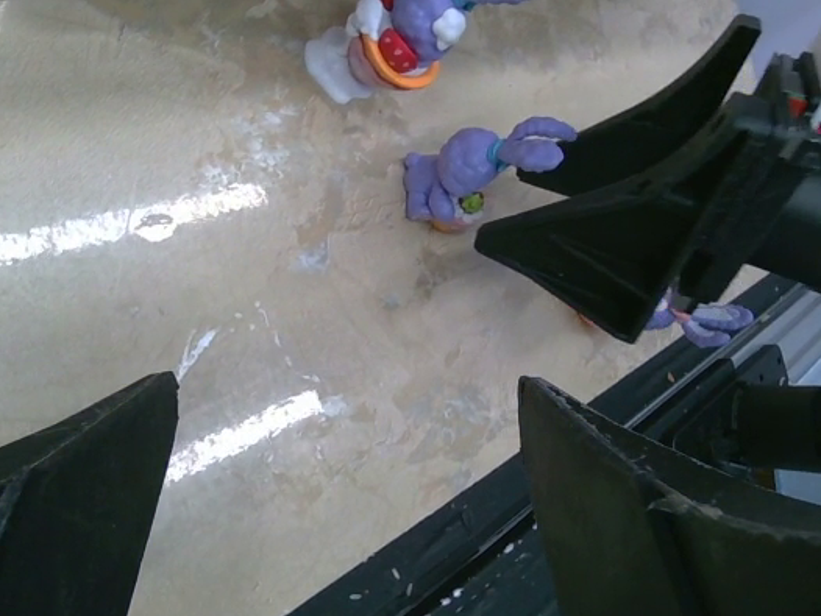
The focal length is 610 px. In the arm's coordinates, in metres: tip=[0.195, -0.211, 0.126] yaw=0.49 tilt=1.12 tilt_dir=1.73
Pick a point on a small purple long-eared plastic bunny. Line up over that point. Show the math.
Small purple long-eared plastic bunny: pixel (473, 155)
Where the gripper would land: (191, 393)
Offset right in the picture ~ 0.108 m
Offset up in the picture ~ 0.108 m
Picture right, in the arm's axes = (cos(yaw), sin(yaw)) = (cos(0.49), sin(0.49)) = (0.882, 0.471)
Picture up, in the arm's axes = (-sin(yaw), cos(yaw)) = (-0.471, 0.882)
Move = offset right * picture right + offset up * picture up = 0.108 * (0.882, 0.471) + 0.108 * (-0.471, 0.882) = (0.044, 0.146) m
Target = tip + move = (0.195, -0.211) + (0.044, 0.146) = (0.239, -0.065) m
Distance to move = sqrt(0.044**2 + 0.146**2) = 0.152 m
Lined up to begin with (within 0.02 m)? 0.152 >= 0.02, so no
